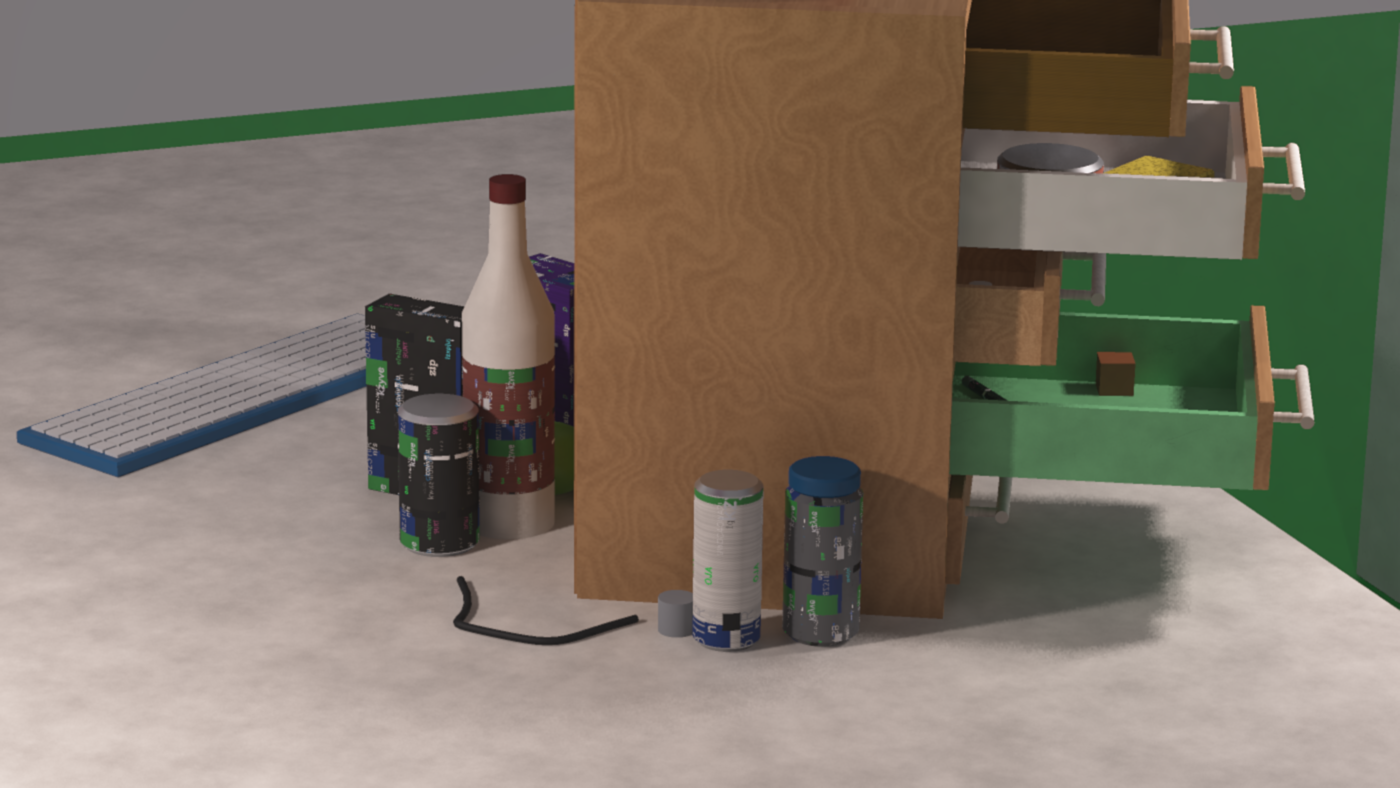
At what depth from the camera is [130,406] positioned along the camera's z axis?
3.299 m

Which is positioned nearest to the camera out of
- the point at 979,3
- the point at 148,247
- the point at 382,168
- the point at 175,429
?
the point at 979,3

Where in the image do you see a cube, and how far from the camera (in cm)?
(1115, 374), 306.0 cm

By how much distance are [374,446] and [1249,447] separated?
761 millimetres

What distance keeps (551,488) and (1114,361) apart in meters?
0.482

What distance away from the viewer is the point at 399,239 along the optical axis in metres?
3.839

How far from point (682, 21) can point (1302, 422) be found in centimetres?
59.4

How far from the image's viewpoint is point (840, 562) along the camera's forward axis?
9.278ft

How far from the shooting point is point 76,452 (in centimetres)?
320.3

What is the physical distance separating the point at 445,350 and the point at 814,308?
39.0 cm

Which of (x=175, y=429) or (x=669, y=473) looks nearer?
(x=669, y=473)

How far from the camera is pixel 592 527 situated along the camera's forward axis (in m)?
2.917

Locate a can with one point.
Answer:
(438, 474)

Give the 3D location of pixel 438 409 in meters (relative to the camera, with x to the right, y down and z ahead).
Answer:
(-0.213, 0.013, 2.995)

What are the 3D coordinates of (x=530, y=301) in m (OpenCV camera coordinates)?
(-0.139, -0.076, 3.001)

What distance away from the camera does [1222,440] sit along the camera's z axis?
2864 mm

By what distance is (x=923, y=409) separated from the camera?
9.358 ft

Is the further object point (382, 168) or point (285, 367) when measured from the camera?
point (382, 168)

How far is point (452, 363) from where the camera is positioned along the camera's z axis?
308.0 centimetres
